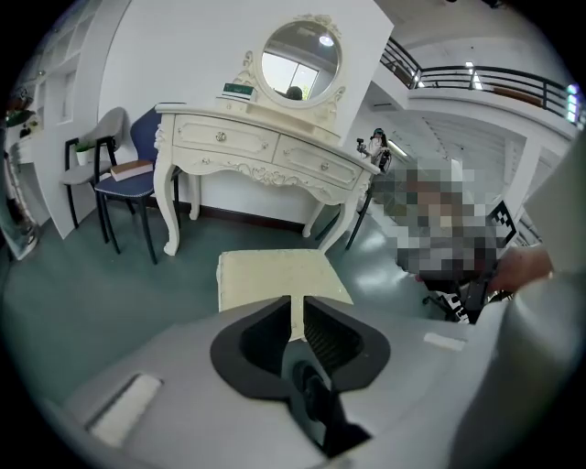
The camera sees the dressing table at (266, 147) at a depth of 461 millimetres.
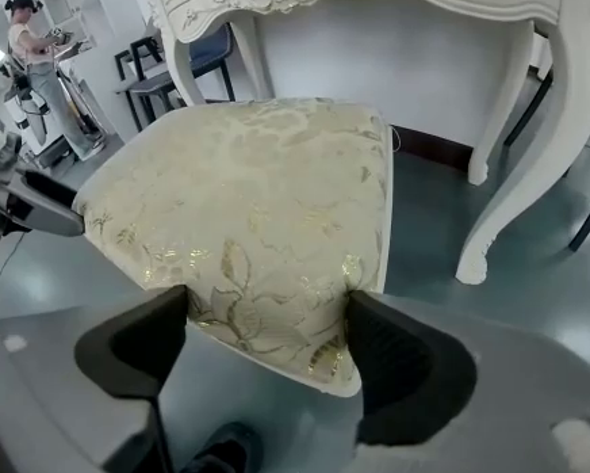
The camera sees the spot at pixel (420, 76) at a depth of 489 millimetres.
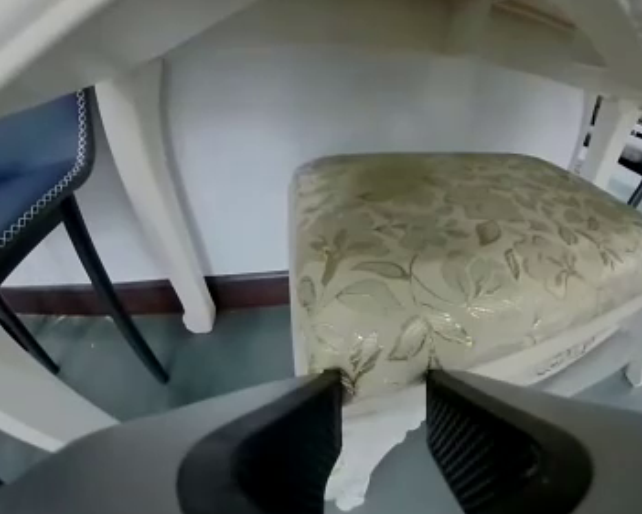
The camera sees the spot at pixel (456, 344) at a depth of 95 millimetres.
